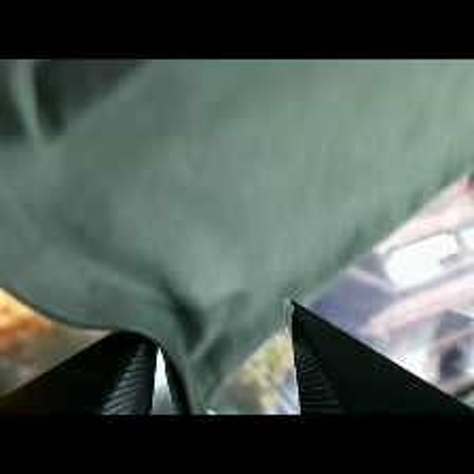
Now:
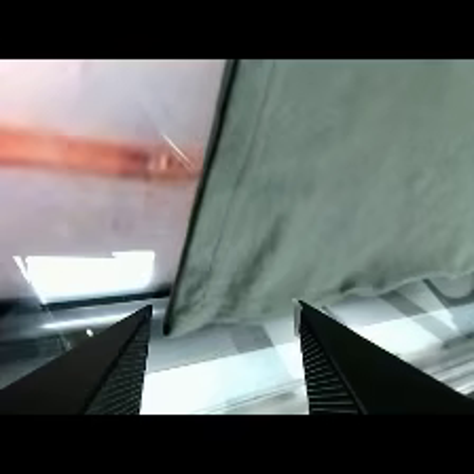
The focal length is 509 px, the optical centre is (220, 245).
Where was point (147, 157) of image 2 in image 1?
out of view
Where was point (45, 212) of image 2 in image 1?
out of view
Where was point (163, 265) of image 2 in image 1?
out of view
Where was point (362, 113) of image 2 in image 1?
out of view
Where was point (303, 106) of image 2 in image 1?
out of view
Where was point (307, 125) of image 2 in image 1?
out of view
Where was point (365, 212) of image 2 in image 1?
out of view
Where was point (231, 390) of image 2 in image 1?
out of view
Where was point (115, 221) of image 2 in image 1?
out of view
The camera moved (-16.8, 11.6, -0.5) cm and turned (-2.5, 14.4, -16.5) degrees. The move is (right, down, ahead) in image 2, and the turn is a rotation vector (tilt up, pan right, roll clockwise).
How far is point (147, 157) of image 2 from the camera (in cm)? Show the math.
Same point in image 1: out of view, so can't triangulate
Depth ≈ 15.3 cm
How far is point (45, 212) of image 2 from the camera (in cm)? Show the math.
Same point in image 1: out of view, so can't triangulate
Depth ≈ 14.7 cm
